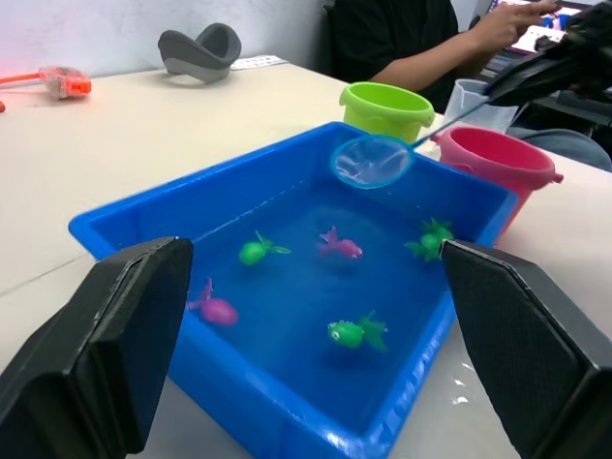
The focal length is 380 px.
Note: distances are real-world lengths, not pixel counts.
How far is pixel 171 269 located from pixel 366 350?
7.54 inches

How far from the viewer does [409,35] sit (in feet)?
3.23

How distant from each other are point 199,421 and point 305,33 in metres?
0.98

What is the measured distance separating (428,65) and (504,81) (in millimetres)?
662

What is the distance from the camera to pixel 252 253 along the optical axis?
294 millimetres

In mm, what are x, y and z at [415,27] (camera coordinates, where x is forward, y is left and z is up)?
(986, -286, 528)

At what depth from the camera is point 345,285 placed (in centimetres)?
30.2

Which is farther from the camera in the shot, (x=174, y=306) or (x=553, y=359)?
(x=174, y=306)

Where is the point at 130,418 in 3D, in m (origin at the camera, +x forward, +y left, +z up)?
(0.065, 0.030, -0.032)

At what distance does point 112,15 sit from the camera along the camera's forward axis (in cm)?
62.8

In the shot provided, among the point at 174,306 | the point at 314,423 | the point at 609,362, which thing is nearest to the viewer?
the point at 609,362

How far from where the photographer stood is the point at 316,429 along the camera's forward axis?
14.1 cm

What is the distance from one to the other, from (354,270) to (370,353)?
3.35 inches

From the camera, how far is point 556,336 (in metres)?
0.06

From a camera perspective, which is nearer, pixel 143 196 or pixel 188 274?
pixel 188 274

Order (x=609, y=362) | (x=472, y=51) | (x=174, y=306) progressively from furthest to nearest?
(x=472, y=51), (x=174, y=306), (x=609, y=362)

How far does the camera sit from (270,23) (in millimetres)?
892

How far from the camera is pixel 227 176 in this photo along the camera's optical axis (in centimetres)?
29.2

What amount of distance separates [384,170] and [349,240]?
8.3cm

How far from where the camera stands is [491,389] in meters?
0.08

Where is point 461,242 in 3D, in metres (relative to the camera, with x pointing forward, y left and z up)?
(0.095, -0.038, -0.003)

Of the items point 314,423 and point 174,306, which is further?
point 314,423

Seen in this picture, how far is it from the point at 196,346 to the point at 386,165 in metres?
0.27
